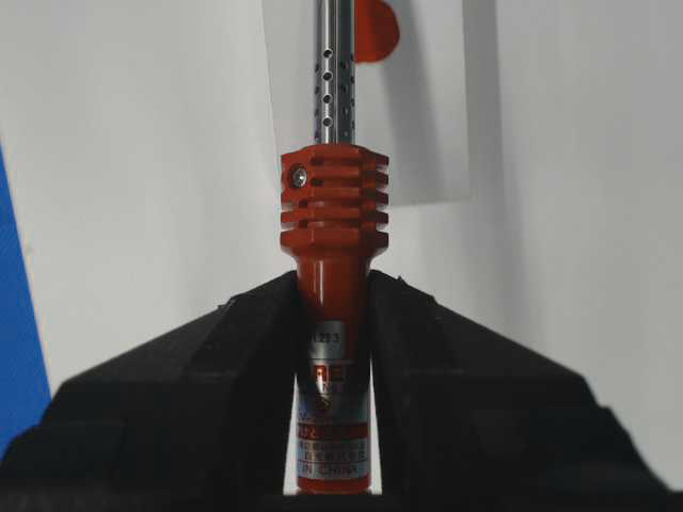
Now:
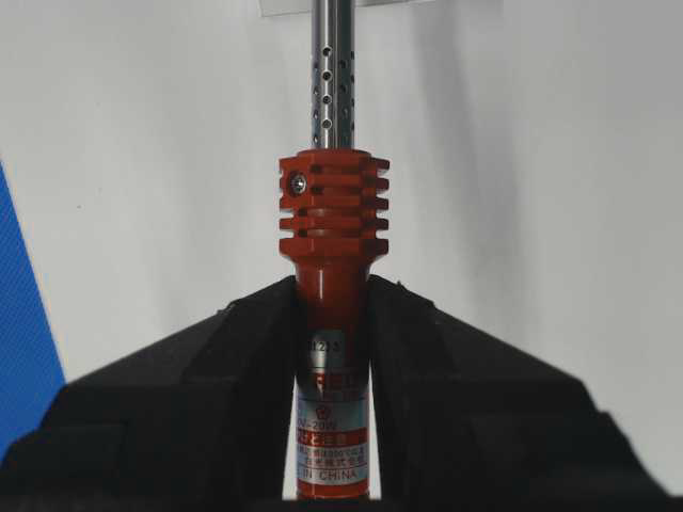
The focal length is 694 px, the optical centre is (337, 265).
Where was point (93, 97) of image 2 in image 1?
[151, 276]
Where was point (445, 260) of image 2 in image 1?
hidden
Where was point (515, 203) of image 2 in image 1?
hidden
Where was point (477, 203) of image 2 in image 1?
hidden
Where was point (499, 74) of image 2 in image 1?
[528, 264]
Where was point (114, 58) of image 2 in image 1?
[173, 242]
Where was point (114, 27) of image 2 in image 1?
[175, 216]
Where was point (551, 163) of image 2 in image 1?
[578, 347]
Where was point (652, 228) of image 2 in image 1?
[681, 412]
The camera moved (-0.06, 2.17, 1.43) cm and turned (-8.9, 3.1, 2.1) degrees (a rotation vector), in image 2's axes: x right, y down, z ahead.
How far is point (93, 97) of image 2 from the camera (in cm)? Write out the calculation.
Same point in image 1: (151, 276)
Lens distortion: small
Corrected for the turn = (151, 276) rotated by (8.9, -3.1, -2.1) degrees = (107, 175)
Parallax in y = 175 − 97 = 78 px
Pixels from centre = 175 − 265 = -90 px
Depth = (focal length × move down − pixels from centre × move ahead) / parallax = (694 × 2.17 − (-90) × 1.43) / 78 = (1505.98 − (-128.7)) / 78 = 1634.68 / 78 = 21.0 cm
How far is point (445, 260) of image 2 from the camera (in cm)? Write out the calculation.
Same point in image 1: hidden, so can't triangulate
Estimated depth ≈ 24.1 cm
